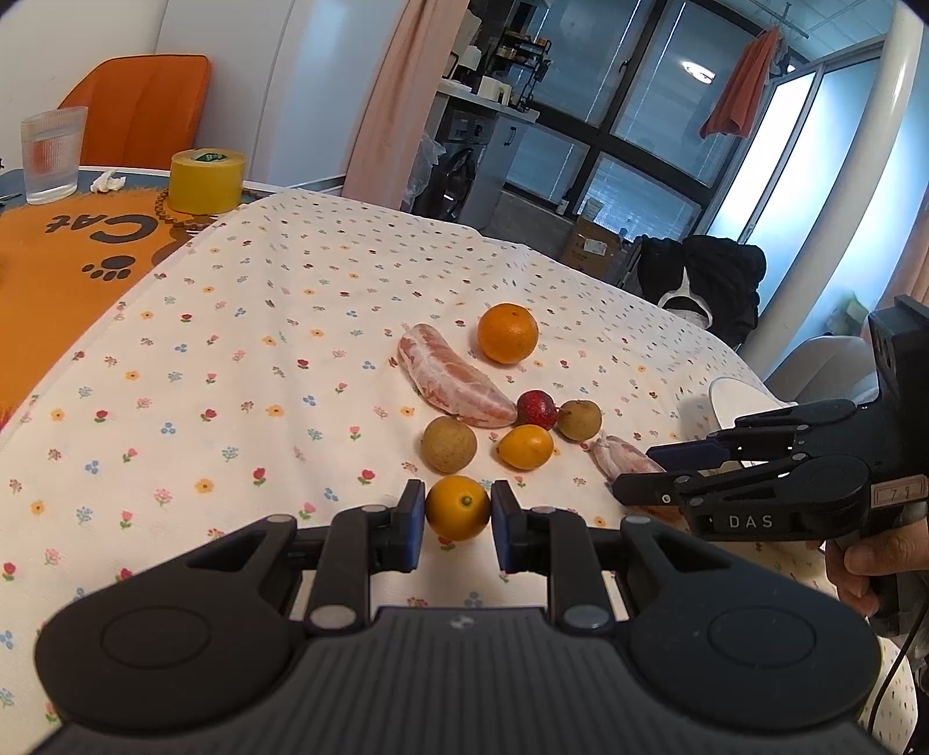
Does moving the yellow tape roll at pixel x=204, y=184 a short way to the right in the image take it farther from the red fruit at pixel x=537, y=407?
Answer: no
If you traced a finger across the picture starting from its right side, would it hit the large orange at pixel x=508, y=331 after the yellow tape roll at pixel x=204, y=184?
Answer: no
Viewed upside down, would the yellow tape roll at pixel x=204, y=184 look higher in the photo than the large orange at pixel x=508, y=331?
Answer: no
